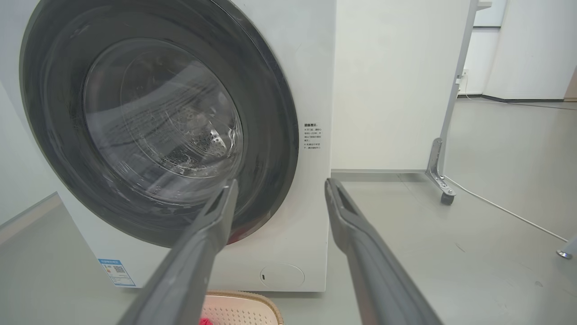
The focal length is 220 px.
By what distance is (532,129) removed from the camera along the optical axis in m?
1.657

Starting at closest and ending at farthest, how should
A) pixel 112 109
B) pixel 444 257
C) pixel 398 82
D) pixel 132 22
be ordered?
pixel 132 22
pixel 112 109
pixel 444 257
pixel 398 82

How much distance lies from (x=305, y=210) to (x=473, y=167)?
1206 millimetres

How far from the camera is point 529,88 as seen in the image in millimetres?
2136

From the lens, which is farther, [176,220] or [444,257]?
[444,257]

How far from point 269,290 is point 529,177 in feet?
4.445

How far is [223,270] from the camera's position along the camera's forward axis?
55.7 cm

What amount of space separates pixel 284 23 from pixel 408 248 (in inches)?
28.88

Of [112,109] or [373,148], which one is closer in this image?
[112,109]

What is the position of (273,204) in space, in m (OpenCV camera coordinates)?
(-0.029, 0.047, 0.422)

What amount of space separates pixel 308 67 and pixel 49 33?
0.396 metres

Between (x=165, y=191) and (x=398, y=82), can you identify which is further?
(x=398, y=82)

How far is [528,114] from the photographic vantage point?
6.601 ft

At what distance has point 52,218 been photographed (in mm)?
1009

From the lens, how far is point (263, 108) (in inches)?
13.90

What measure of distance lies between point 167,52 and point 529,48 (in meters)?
3.301

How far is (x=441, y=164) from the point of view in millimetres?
1011

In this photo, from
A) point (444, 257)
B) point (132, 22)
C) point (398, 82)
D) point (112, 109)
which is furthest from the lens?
point (398, 82)

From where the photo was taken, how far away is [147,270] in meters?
0.570

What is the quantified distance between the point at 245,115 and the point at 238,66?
0.074 m

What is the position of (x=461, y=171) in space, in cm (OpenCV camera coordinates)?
(91.2, -4.1, 115.0)

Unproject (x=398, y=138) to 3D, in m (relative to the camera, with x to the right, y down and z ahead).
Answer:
(0.480, -0.180, 0.965)

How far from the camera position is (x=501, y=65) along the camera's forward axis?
90.94 inches
